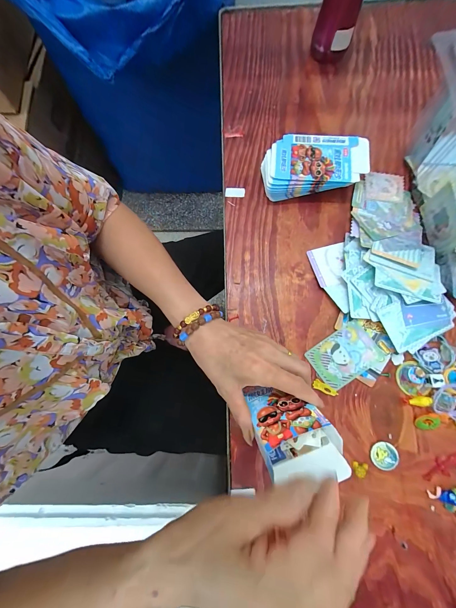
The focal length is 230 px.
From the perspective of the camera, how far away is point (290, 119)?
1.367ft

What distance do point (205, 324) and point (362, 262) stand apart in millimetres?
244

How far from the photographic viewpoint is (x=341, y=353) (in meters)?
0.317

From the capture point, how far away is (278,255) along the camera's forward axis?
36.0 cm

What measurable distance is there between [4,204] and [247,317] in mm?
278

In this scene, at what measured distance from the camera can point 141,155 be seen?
2.963 feet

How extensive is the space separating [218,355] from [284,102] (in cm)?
50.3

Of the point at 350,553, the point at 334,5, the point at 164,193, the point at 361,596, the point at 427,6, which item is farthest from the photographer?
the point at 164,193

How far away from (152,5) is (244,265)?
55.7cm

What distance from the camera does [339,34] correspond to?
0.395 metres

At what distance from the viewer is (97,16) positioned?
50.2 cm

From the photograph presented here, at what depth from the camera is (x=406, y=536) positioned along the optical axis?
273mm

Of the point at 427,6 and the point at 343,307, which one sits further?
the point at 427,6

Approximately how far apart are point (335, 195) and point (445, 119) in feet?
0.482

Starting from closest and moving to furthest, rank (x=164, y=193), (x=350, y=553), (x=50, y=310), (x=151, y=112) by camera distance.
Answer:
1. (x=350, y=553)
2. (x=50, y=310)
3. (x=151, y=112)
4. (x=164, y=193)

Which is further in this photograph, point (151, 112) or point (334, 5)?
point (151, 112)

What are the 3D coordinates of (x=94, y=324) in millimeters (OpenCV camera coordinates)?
(-144, 23, 249)

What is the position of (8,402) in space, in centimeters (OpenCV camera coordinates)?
(-18.3, 8.2, 19.2)

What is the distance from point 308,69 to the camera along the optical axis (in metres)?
0.436

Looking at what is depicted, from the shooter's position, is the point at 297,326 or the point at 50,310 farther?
the point at 297,326

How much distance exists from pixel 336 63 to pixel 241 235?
0.412 metres

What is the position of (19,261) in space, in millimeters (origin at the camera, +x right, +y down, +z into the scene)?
(-165, -34, 183)

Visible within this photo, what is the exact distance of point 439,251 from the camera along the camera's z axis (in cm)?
32.2
